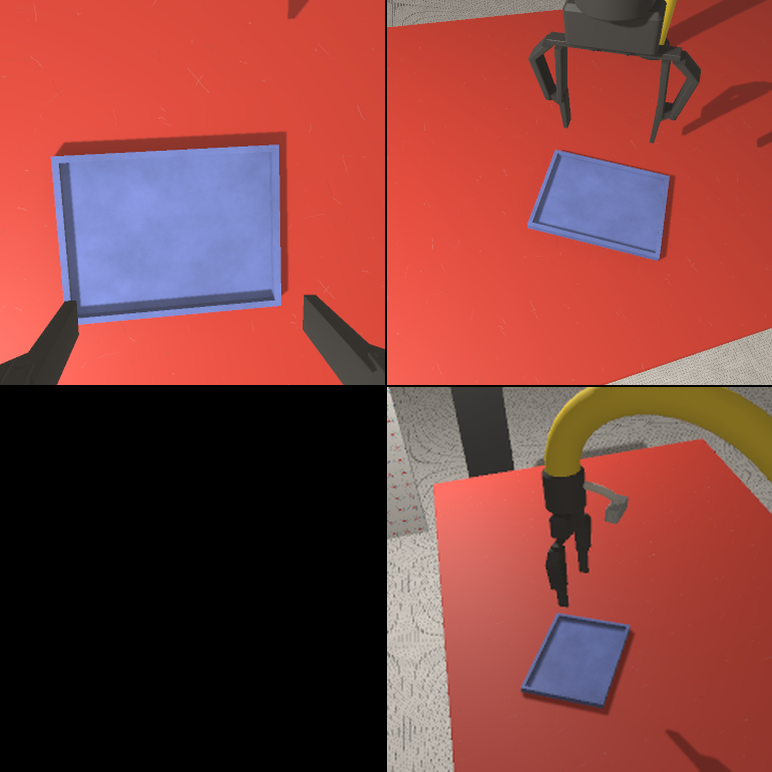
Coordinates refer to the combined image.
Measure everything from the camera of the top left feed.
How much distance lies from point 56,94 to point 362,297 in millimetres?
378

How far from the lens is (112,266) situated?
0.327 metres

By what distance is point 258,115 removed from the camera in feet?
1.117

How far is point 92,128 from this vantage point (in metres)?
0.313

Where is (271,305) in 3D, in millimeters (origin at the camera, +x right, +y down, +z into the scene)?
(79, 115, 352)

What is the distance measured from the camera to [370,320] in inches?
15.24

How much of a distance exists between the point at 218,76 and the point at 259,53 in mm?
46

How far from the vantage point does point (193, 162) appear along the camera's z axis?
331 mm

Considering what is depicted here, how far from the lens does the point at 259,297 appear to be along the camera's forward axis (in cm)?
35.8

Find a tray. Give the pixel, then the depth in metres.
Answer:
(169, 231), 0.334 metres

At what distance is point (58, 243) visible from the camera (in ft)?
1.044

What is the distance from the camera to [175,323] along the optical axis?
1.142 ft

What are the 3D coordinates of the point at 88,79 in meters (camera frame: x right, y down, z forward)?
(-0.098, -0.105, 0.308)
